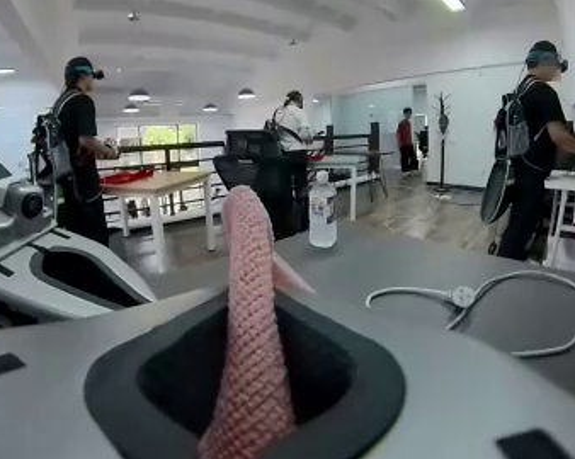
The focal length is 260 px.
The surface at (176, 242) lies at roughly 266cm from the camera.
With the surface at (75, 22) set to zero depth, the surface at (465, 135) sits at 176cm.
The scene depth at the surface at (466, 301) is 41cm.
The distance between the lens and the surface at (359, 33) is 459cm.
